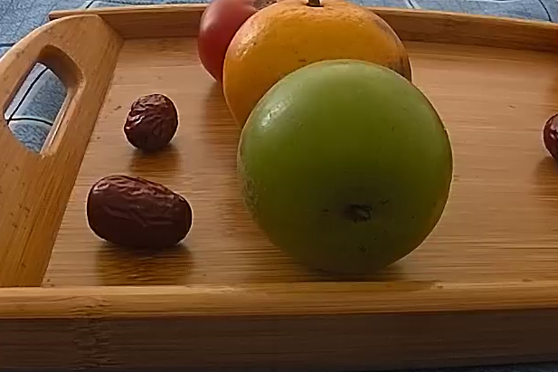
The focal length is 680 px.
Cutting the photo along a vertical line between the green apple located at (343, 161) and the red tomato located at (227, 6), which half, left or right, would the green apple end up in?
right
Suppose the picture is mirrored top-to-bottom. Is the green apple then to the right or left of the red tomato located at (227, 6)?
right
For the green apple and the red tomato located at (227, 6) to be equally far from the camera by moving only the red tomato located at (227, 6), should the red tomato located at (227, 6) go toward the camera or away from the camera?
toward the camera
